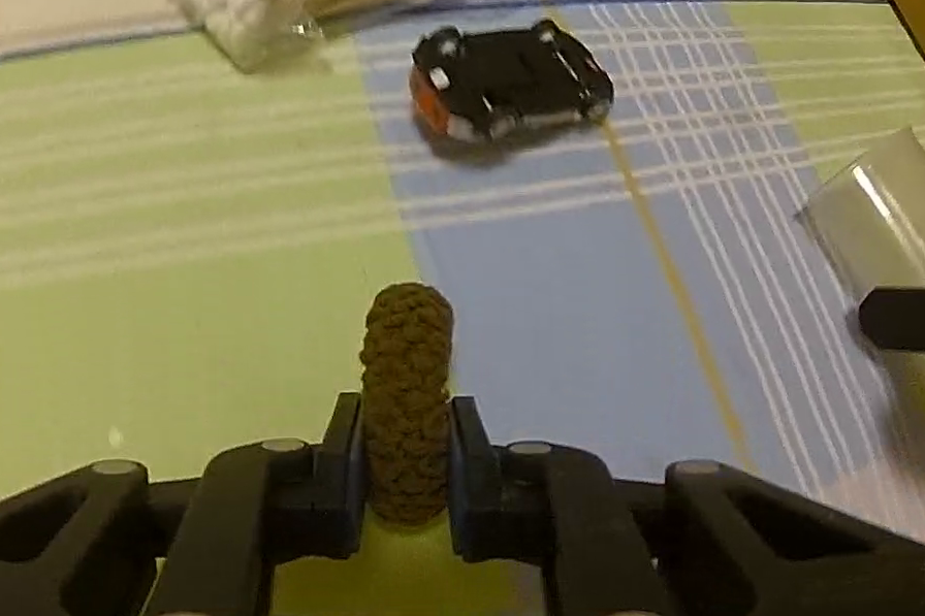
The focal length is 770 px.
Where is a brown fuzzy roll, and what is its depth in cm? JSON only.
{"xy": [408, 326], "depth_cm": 13.7}
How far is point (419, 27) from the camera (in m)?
0.236
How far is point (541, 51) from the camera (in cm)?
22.1
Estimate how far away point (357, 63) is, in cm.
22.5
